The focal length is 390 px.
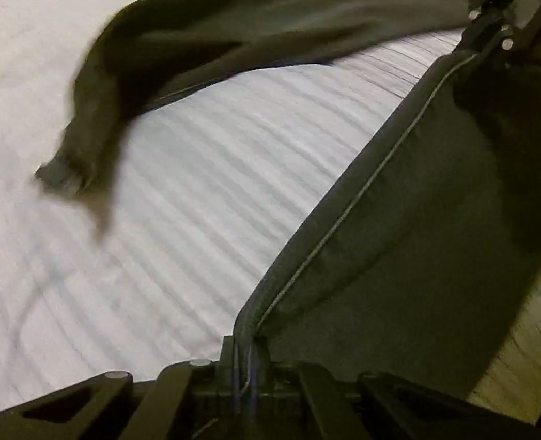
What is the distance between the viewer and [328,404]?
0.266ft

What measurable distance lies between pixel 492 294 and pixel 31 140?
1.442ft

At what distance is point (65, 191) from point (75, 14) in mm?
320

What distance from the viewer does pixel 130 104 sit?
330 mm

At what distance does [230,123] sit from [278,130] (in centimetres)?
4.2

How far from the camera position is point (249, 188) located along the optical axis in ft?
0.965

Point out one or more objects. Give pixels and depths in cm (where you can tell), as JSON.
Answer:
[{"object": "striped bed", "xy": [202, 212], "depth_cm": 28.7}, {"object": "dark trousers", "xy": [434, 233]}]

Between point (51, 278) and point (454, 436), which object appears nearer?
point (454, 436)

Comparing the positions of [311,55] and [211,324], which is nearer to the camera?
[211,324]

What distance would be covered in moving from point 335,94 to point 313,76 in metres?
0.031

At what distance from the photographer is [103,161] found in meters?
0.313

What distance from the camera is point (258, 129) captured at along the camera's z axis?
0.319 metres

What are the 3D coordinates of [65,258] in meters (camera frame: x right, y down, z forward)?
(-0.161, 0.027, 0.272)

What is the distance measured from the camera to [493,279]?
25.7 centimetres

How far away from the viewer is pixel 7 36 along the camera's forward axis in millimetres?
438

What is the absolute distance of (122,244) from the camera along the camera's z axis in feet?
0.908

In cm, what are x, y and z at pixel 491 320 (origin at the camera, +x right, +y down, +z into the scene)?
(16.5, 7.0, 24.6)

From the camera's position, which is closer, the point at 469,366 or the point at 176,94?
the point at 469,366
